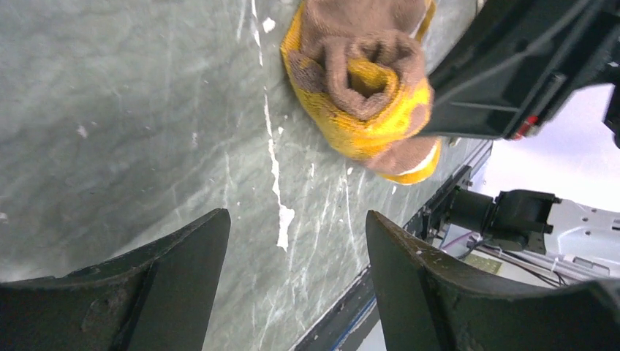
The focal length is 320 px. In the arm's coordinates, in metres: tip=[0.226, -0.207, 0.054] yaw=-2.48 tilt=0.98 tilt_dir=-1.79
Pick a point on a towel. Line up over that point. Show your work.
Towel: at (352, 51)
Where the gripper would land: (231, 188)
Gap right in the image ≈ 0.051 m
Gap up in the image ≈ 0.075 m
Image right, in the arm's axes = (cos(yaw), sin(yaw)) = (cos(-2.48), sin(-2.48)) = (-0.789, -0.614)
Image up, in the arm's axes = (-sin(yaw), cos(yaw)) = (0.614, -0.789)
Move = gap right × image right + gap up × image up = 0.051 × (-0.789, -0.614) + 0.075 × (0.614, -0.789) = (0.006, -0.090) m
New position = tip + move = (0.226, -0.207) + (0.006, -0.090) = (0.232, -0.297) m
Length of the move = √(0.006² + (-0.090)²) = 0.090 m
Lined up before the move (within 0.02 m)? 0.090 ≥ 0.02, so no
